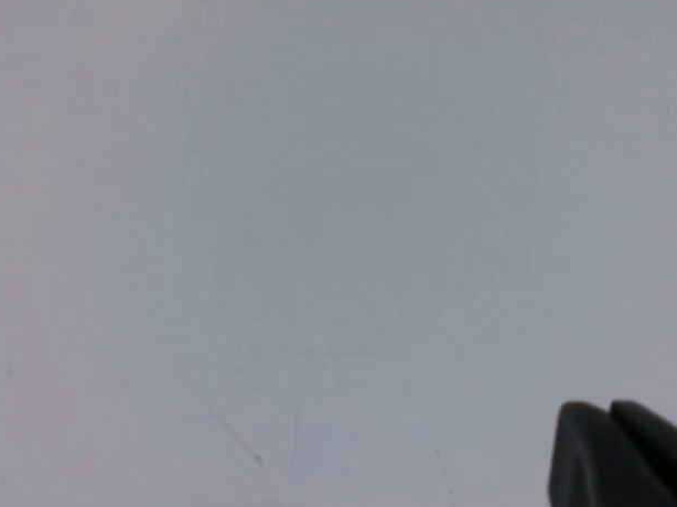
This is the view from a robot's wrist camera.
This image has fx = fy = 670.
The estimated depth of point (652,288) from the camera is 15 inches.
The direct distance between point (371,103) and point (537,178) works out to 4 inches.
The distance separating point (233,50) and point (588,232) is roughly 9 inches.
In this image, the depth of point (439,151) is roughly 16 inches.
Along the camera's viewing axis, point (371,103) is 16 inches out.
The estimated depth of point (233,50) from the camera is 16 inches.
